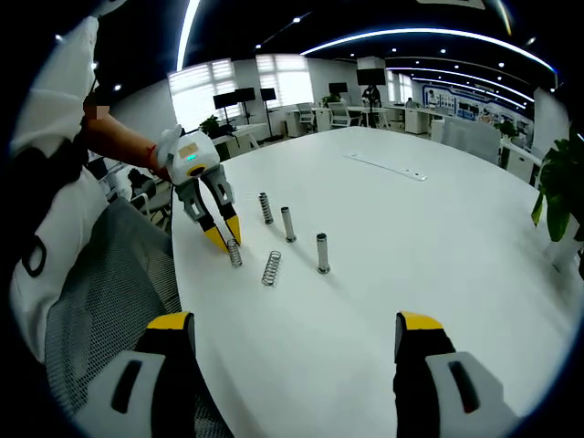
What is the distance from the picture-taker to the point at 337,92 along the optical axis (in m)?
4.73

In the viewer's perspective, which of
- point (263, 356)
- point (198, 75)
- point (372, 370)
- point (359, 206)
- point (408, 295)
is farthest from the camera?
point (198, 75)

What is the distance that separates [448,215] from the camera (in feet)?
0.96

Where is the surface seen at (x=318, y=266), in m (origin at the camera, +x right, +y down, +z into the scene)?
(0.031, 0.054, 0.252)

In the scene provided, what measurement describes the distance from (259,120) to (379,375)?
515.1 cm

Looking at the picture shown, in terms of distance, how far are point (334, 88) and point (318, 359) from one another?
20.737 feet

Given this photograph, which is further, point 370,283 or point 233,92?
point 233,92

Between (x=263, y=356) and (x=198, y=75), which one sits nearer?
(x=263, y=356)

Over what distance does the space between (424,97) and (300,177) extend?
319.67 inches

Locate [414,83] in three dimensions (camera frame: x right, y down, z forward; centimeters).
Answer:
(458.9, -549.4, 477.3)

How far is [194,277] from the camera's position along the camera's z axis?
27.1 centimetres

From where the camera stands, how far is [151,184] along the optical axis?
5.531 feet

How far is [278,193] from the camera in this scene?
0.46 metres

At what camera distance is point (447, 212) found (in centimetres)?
30.3

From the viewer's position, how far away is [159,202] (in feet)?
5.35

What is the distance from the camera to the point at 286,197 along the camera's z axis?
437 mm

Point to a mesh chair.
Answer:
(109,274)

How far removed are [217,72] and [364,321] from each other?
518.8 cm
